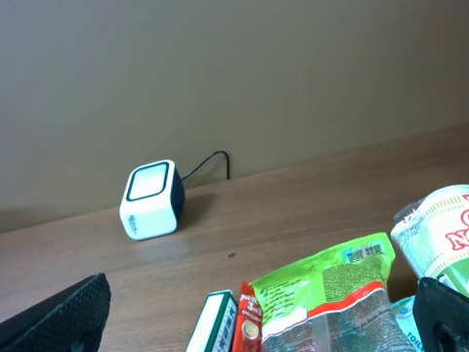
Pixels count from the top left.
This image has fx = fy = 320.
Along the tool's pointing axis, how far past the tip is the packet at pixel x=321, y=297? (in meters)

0.129

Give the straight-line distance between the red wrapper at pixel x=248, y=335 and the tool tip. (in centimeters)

22.1

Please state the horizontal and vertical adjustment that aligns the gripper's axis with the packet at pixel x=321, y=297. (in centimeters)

5.0 right, 13.4 down

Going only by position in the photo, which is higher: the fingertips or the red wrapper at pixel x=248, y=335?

the fingertips

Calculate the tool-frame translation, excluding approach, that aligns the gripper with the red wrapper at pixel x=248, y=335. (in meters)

0.013 left, 0.180 down

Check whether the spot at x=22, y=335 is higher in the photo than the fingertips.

no

